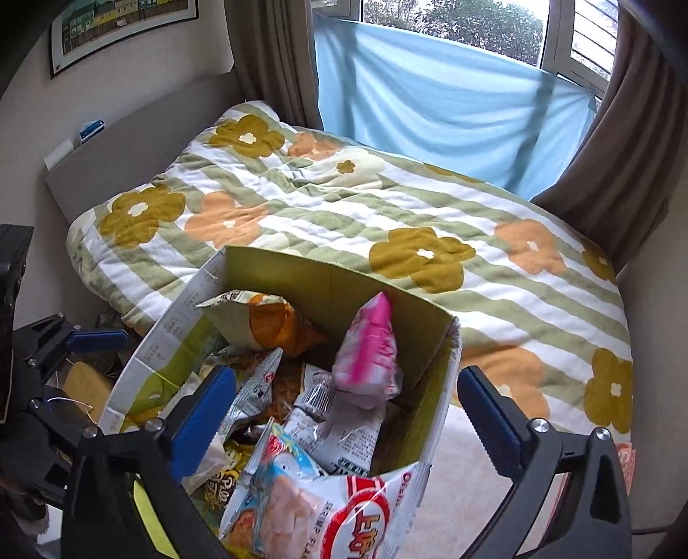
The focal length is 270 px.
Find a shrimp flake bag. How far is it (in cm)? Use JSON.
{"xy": [310, 503], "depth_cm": 10.9}
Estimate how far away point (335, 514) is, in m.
0.10
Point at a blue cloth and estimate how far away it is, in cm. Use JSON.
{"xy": [430, 99], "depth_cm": 94.2}
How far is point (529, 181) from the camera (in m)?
0.99
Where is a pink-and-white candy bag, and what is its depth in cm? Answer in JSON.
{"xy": [370, 348], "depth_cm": 19.4}
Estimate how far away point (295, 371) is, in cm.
25.3
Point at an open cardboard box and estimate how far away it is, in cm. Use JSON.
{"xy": [181, 318], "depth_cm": 22.9}
